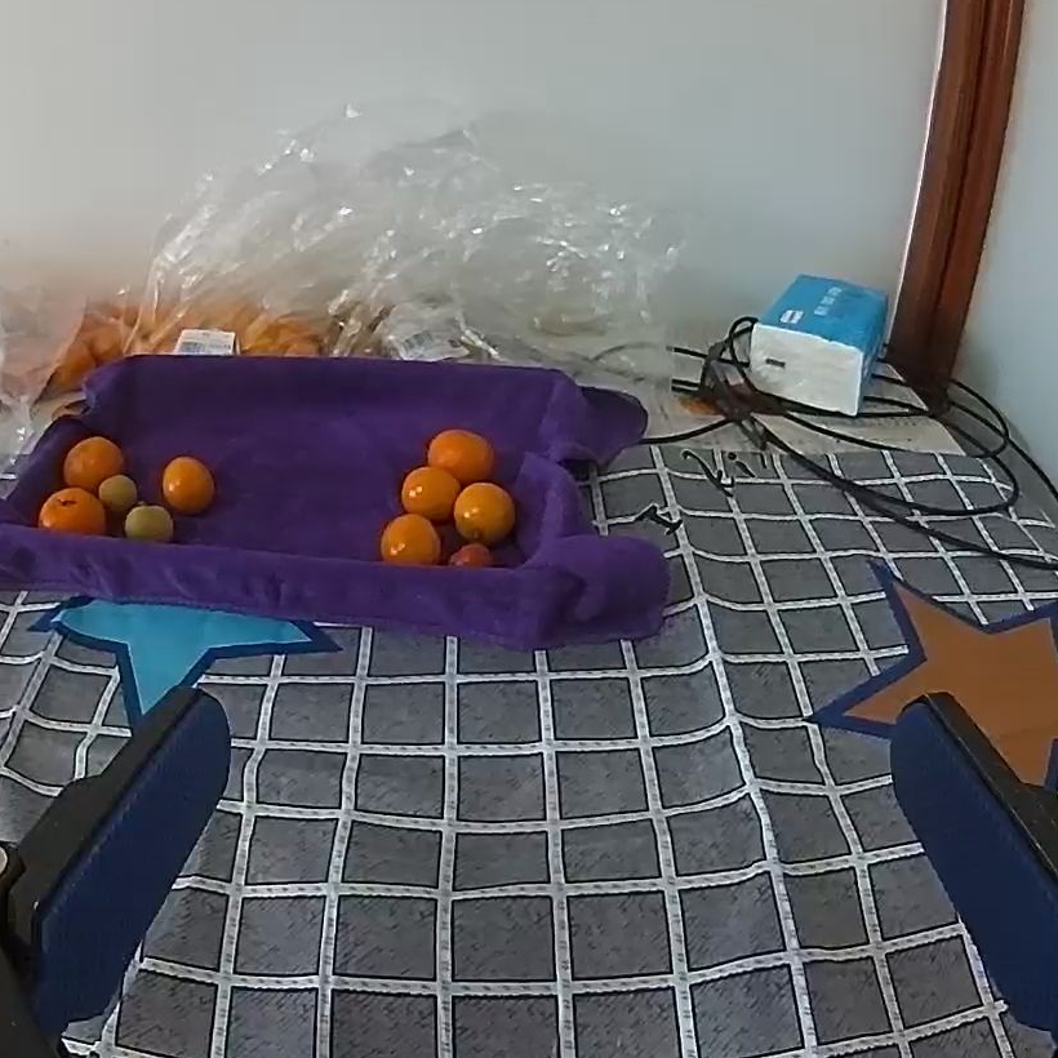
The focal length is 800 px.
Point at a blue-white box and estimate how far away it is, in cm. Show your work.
Location: (814, 351)
Edge pixels: (756, 324), (876, 357)
Span in pixels = √((876 - 756)² + (357 - 324)²) = 124 px
Actual span ≈ 9.3 cm
Distance = focal length × actual span / span in pixels = 800 × 9.3 / 124 = 60.0 cm
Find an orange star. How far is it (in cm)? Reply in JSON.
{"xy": [1014, 683], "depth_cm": 35.4}
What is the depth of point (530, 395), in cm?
52.4
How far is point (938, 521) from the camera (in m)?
0.475
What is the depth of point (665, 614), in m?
0.396
